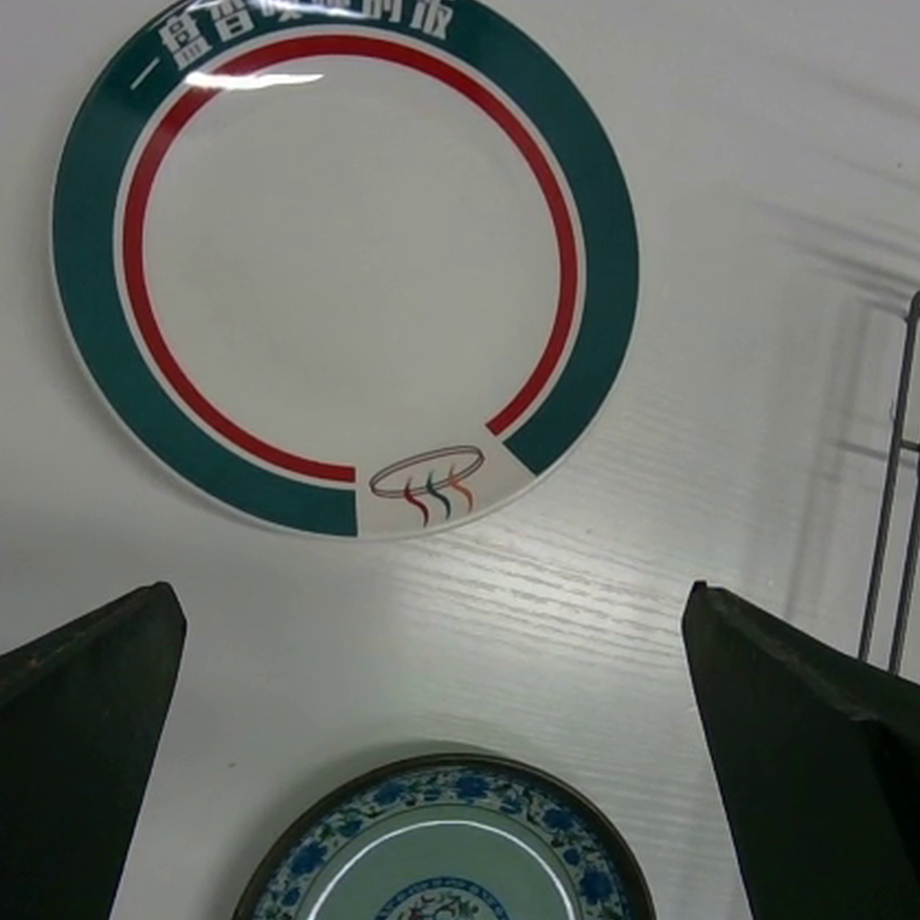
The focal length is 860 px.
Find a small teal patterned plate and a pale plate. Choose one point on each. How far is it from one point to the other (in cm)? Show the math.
Small teal patterned plate: pixel (451, 890), depth ≈ 29.8 cm
Pale plate: pixel (350, 253), depth ≈ 30.6 cm
Gap across the image ≈ 22.6 cm
Depth gap = 30.6 − 29.8 = 0.8 cm
Total distance = √(gap across the image² + depth gap²) = √(22.6² + 0.8²) = 22.6 cm
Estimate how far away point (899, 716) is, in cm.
8.6
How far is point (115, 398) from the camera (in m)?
0.279
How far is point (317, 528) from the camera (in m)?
0.291
